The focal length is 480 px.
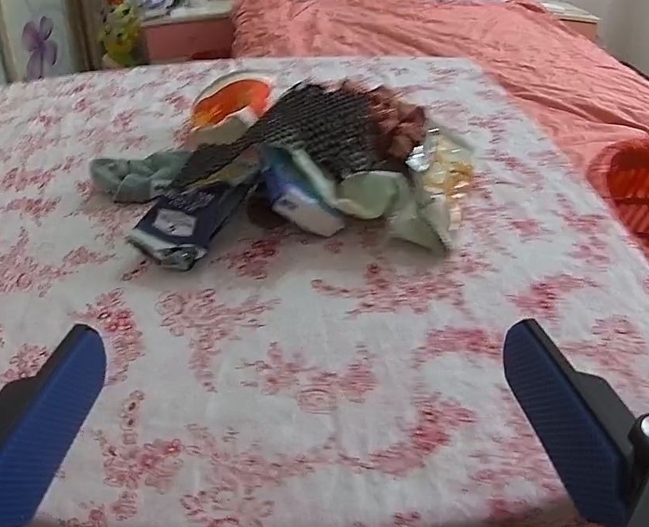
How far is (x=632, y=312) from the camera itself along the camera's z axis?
0.276 metres

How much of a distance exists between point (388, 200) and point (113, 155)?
268mm

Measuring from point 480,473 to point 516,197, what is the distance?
239 millimetres

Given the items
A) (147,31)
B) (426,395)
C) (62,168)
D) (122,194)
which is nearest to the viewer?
(426,395)

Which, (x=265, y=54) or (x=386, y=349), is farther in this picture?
(x=265, y=54)

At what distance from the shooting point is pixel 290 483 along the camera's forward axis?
0.204 metres

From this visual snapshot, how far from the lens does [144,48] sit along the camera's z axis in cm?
204.0

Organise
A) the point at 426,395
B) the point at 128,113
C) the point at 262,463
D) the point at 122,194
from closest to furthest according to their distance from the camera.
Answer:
the point at 262,463, the point at 426,395, the point at 122,194, the point at 128,113

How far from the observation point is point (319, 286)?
298 mm

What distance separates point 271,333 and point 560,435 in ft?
0.652

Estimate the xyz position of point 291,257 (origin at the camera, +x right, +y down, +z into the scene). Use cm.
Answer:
(-2.2, -0.4, 31.8)

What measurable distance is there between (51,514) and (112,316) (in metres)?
0.130

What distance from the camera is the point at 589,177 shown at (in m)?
0.420

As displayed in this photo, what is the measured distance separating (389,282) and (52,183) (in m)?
0.305

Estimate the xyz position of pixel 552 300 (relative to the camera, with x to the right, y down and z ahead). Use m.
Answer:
(0.147, 0.027, 0.287)

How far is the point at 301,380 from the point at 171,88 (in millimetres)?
433

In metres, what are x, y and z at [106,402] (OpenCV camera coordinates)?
(-0.112, 0.076, 0.229)

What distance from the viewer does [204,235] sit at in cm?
30.4

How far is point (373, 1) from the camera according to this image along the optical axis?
72.79 inches

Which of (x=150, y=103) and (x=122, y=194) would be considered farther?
(x=150, y=103)

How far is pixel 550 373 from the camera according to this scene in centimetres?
9.5

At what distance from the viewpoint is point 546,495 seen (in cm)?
19.3

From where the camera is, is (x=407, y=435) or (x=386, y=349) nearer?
(x=407, y=435)
